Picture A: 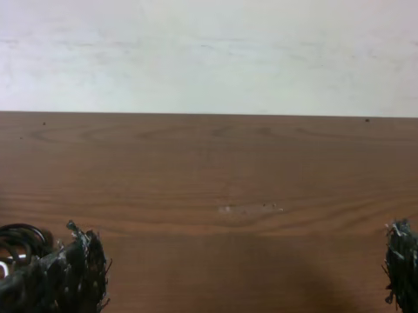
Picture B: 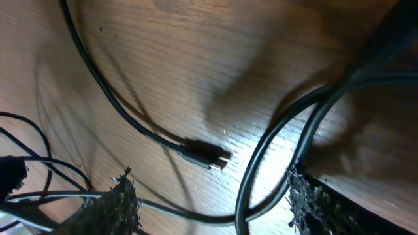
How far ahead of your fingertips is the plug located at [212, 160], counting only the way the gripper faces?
3.2 centimetres more.
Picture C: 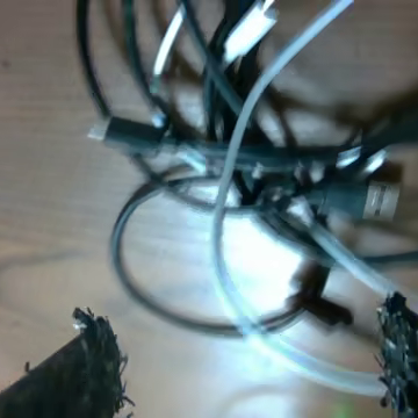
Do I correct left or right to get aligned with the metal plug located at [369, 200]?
Right, no doubt.
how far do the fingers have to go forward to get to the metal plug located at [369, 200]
6.4 centimetres along the approach axis.
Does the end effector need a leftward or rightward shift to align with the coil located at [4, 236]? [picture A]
Left, no doubt.
